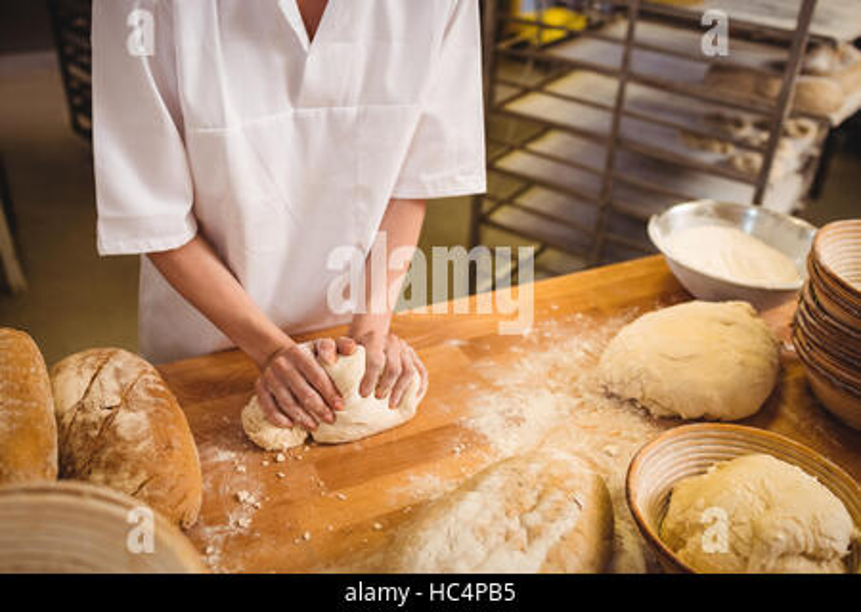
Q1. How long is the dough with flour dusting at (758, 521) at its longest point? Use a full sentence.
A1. From one end to the other, the dough with flour dusting at (758, 521) is roughly 7.1 inches.

